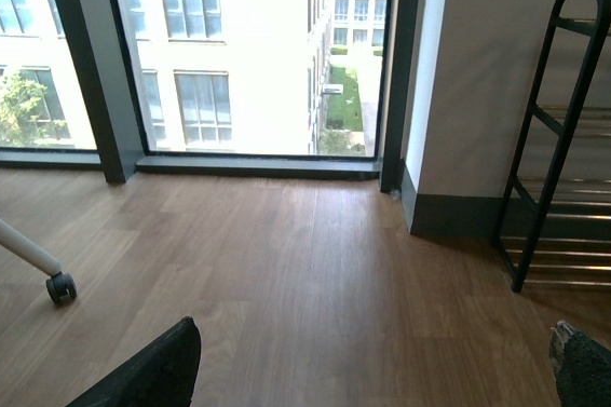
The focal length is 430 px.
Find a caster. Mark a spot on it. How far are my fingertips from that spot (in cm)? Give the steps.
Where the fingertips would meet: at (369, 333), depth: about 10.2 cm
Caster: at (59, 285), depth: about 85.1 cm
Ahead = object depth - fingertip depth = 85.1 - 10.2 = 74.9 cm
Right of the fingertips: about -55.0 cm
Down from the fingertips: about 6.5 cm
Distance = sqrt(ahead^2 + right^2 + down^2) = sqrt(74.9^2 + (-55.0)^2 + 6.5^2) = 93.2 cm
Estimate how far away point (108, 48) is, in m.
1.25
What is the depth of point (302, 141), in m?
1.46
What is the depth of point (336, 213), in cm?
119.7
